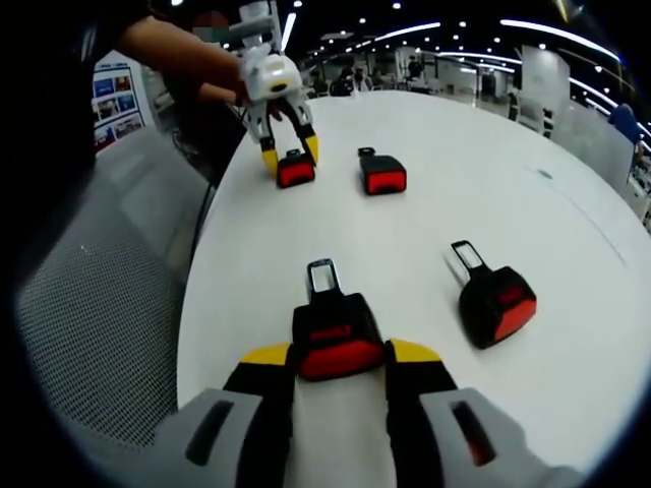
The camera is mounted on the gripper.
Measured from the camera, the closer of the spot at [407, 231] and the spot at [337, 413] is the spot at [337, 413].
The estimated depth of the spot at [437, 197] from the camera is 22 centimetres.
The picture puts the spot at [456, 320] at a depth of 13 centimetres.
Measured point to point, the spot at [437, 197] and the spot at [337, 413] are 23 centimetres apart.
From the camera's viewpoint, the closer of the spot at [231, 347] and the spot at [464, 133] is the spot at [231, 347].
